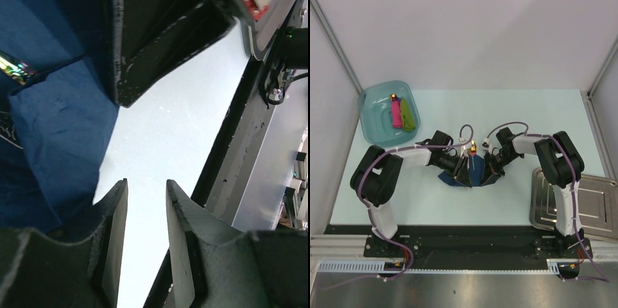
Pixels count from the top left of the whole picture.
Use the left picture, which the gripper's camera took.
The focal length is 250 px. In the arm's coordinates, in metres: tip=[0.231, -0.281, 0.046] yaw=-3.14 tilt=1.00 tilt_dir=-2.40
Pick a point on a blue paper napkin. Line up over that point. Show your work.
Blue paper napkin: at (56, 135)
Going straight down, the gripper lands at: (102, 171)
Gap right in the picture ≈ -0.037 m
Gap up in the picture ≈ 0.032 m
Picture right, in the arm's axes = (cos(yaw), sin(yaw)) = (cos(-3.14), sin(-3.14)) = (-1.000, -0.002)
Picture up, in the arm's axes = (-sin(yaw), cos(yaw)) = (0.002, -1.000)
Move = gap right × picture right + gap up × picture up = -0.037 × (-1.000, -0.002) + 0.032 × (0.002, -1.000) = (0.037, -0.032) m
Target = tip + move = (0.231, -0.281) + (0.037, -0.032) = (0.268, -0.313) m
Distance to move = √(0.037² + (-0.032)²) = 0.049 m
Lined up to begin with (within 0.02 m)? 0.049 ≥ 0.02, so no
